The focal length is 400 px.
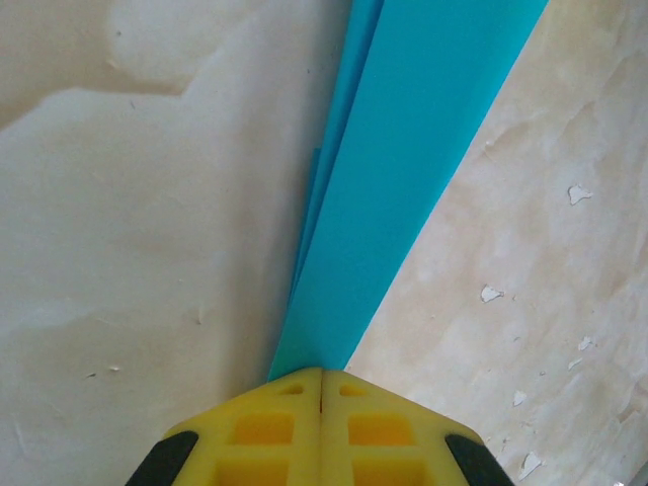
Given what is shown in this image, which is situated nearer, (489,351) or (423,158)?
(423,158)

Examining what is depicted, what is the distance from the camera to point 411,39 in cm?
7.2

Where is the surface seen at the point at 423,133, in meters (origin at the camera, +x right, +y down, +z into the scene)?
(0.021, -0.022, 0.079)

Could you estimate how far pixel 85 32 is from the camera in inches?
2.22

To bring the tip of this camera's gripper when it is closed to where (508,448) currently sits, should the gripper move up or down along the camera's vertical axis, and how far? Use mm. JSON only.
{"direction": "down", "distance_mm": 45}

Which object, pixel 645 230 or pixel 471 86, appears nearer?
pixel 471 86

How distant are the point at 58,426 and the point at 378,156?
7.5 cm

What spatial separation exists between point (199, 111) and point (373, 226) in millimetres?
40

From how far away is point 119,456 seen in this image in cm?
7.3

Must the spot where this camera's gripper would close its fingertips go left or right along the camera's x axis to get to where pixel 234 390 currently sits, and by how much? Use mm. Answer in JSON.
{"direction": "left", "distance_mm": 18}

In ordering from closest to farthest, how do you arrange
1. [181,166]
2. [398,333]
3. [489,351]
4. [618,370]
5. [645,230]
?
[181,166] → [398,333] → [489,351] → [645,230] → [618,370]

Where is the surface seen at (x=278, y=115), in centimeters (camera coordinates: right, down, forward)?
(-0.7, -2.4, 7.5)

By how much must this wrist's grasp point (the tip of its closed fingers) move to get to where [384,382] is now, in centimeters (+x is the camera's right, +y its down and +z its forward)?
(1.7, 0.2, 1.4)

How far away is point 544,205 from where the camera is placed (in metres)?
0.130

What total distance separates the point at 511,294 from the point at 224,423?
104 mm

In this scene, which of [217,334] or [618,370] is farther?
[618,370]

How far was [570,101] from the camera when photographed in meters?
0.124

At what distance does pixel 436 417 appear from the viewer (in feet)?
0.226

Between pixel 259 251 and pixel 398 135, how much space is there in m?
0.036

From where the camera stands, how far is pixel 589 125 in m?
0.133

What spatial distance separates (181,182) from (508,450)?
0.527 ft

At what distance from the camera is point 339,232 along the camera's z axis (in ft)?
0.270

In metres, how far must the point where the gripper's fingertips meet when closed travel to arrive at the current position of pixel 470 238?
0.059

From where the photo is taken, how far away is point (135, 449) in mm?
74

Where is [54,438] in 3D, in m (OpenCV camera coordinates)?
(-0.044, 0.032, 0.066)

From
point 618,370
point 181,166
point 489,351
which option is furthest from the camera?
point 618,370

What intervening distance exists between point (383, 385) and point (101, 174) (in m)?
0.085
